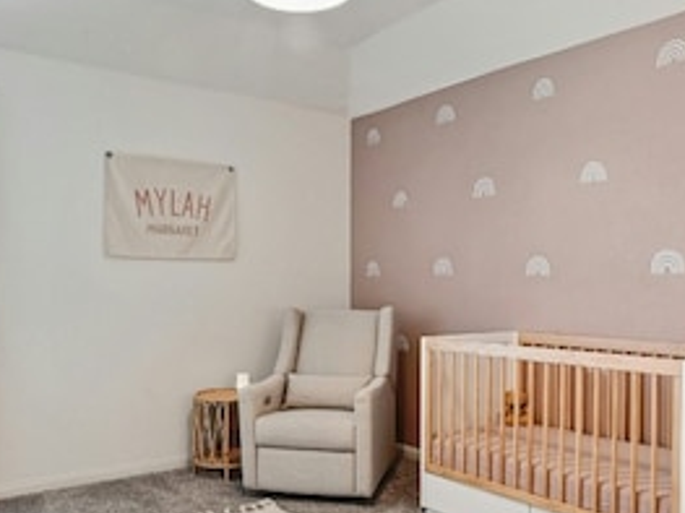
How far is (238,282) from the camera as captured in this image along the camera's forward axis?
4149mm

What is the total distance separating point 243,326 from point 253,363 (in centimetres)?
24

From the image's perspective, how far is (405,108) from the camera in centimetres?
420

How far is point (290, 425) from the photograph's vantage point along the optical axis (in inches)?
132

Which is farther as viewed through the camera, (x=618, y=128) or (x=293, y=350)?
(x=293, y=350)

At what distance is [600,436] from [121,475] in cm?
248

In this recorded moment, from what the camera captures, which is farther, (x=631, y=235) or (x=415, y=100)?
(x=415, y=100)

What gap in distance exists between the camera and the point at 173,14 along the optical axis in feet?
11.9

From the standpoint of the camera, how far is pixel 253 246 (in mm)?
4215

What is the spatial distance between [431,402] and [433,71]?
1914mm

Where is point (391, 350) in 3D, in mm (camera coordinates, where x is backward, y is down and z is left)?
(-3855, 538, -279)

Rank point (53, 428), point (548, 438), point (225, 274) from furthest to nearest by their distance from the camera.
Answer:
point (225, 274) > point (53, 428) > point (548, 438)

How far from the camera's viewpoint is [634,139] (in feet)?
9.85

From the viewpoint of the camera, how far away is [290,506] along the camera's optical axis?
3227 mm

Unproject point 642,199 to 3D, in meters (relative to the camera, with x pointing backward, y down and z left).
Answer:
(-2.97, -0.25, -1.30)

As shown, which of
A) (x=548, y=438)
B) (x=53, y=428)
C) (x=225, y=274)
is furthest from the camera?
(x=225, y=274)

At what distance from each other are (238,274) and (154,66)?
1.28 metres

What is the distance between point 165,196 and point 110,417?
126 centimetres

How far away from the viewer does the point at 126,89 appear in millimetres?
3764

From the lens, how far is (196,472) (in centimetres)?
377

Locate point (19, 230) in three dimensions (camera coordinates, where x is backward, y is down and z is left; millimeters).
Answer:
(-3421, -127, 1632)

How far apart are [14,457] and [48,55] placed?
6.72 ft
